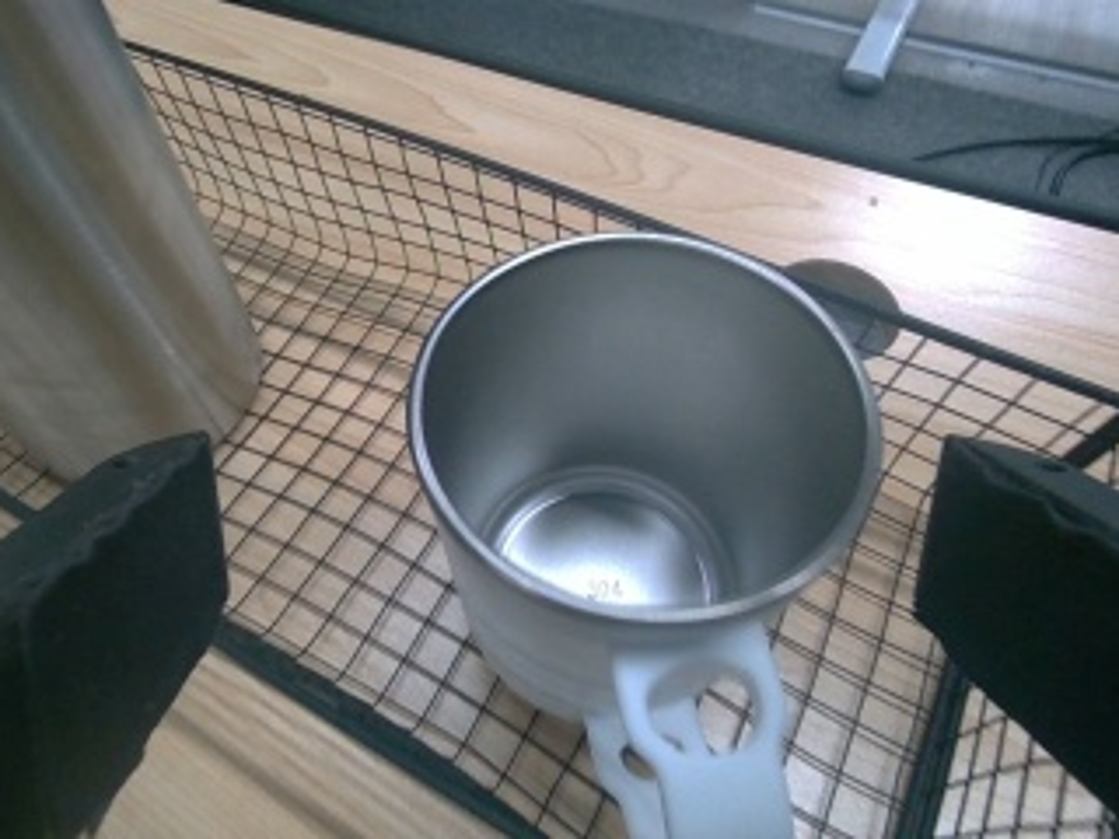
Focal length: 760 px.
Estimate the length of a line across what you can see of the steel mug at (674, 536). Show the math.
Physical size ~ 6.7 cm
Edge pixels: (442, 536), (854, 536)
Size in pixels = 854 - 442 = 412 px
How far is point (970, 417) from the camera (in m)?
0.249
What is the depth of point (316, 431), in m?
0.264
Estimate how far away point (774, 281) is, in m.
0.156
